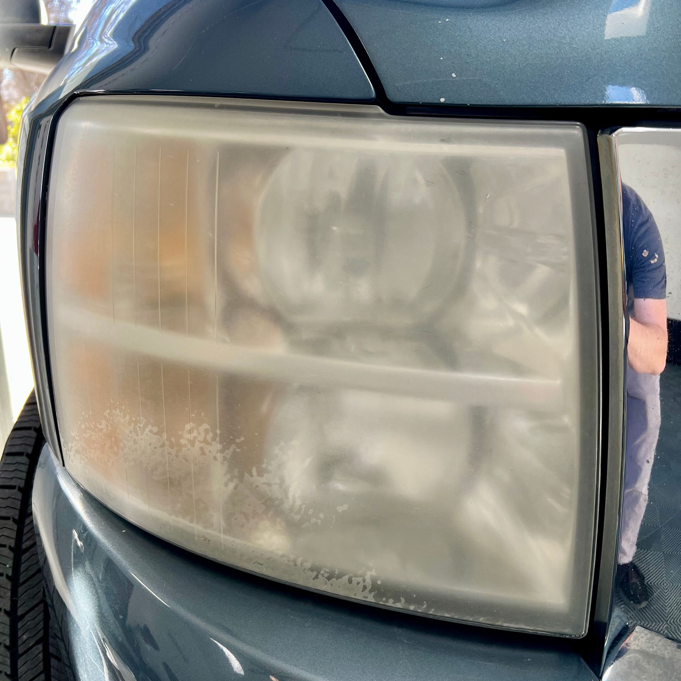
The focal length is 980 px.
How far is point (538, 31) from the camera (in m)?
0.689
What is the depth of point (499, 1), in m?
0.712
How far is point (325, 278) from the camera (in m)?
0.712
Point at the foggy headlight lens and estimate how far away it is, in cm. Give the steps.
Pixel: (336, 346)
Endpoints: (54, 174), (594, 505)
Span in pixels = √((594 - 54)² + (505 - 174)²) = 633 px
Physical span ≈ 47.0 cm
Depth = focal length × physical span / span in pixels = 980 × 47.0 / 633 = 72.8 cm
